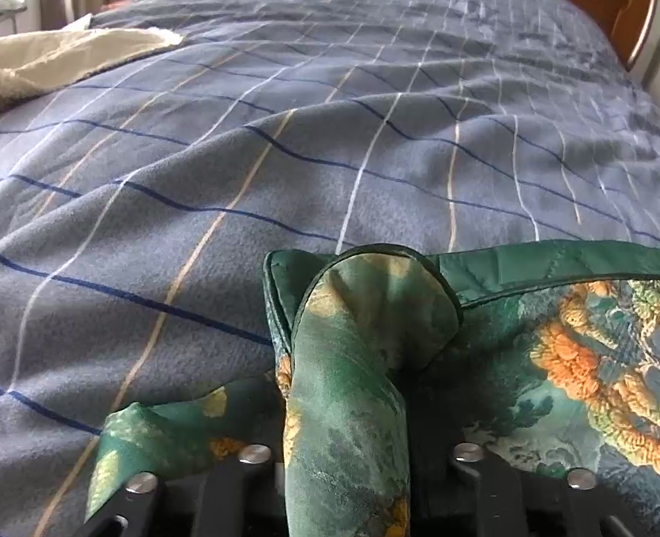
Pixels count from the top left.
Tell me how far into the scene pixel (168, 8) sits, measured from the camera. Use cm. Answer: 46.8 centimetres
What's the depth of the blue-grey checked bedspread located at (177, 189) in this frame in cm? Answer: 14.8 centimetres
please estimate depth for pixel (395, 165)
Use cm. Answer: 19.3 centimetres
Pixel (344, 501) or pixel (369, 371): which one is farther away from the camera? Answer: pixel (369, 371)
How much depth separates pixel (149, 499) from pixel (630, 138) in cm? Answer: 31.5 centimetres
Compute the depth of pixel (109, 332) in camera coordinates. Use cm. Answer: 10.3 centimetres
